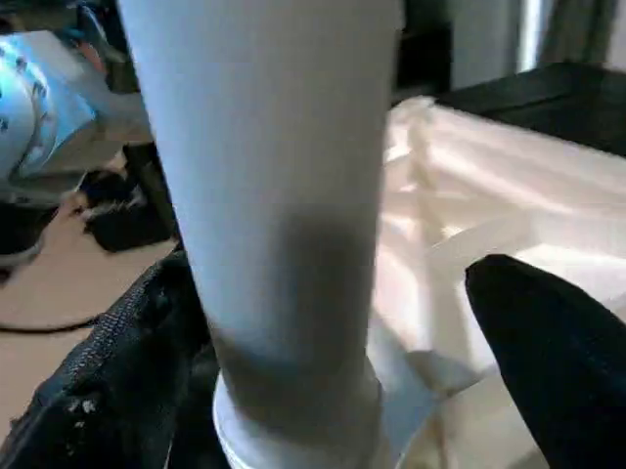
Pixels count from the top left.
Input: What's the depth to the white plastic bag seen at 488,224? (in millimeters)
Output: approx. 378 mm
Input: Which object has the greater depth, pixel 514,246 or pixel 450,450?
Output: pixel 514,246
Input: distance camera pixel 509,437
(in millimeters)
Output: approx. 191 mm
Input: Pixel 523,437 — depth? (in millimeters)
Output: approx. 191 mm
